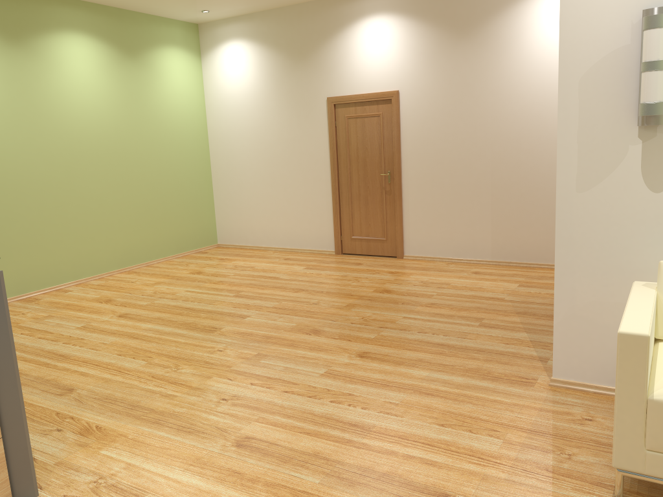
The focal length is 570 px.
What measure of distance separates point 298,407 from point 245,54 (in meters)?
6.10

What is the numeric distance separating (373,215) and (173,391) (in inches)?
172

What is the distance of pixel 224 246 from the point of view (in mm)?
9002

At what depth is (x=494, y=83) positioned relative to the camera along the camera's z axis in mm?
6465

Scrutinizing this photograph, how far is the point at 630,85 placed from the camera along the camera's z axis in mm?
3029

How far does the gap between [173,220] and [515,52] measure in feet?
16.5

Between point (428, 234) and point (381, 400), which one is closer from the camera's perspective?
point (381, 400)

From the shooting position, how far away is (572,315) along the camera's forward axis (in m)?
3.40

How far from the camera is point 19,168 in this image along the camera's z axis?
629 cm

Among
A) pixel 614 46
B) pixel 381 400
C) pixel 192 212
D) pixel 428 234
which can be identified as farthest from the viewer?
pixel 192 212

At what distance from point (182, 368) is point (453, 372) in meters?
1.91

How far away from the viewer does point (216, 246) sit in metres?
9.04

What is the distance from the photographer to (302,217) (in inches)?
321

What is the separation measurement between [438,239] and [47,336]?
176 inches

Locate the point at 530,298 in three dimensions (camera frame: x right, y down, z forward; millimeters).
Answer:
(1874, 466, 5403)

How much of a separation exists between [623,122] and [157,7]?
6.22m

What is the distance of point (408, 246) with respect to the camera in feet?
24.2

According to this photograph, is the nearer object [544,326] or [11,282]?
[544,326]

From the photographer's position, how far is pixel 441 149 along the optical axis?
22.7 feet

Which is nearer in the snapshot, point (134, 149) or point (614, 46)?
point (614, 46)

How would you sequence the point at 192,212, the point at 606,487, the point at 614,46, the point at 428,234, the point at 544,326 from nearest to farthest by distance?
the point at 606,487 < the point at 614,46 < the point at 544,326 < the point at 428,234 < the point at 192,212

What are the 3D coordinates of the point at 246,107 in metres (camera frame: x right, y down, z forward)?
(-1.23, -2.05, 8.30)

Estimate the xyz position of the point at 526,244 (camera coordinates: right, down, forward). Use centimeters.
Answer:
(225, -4, 661)
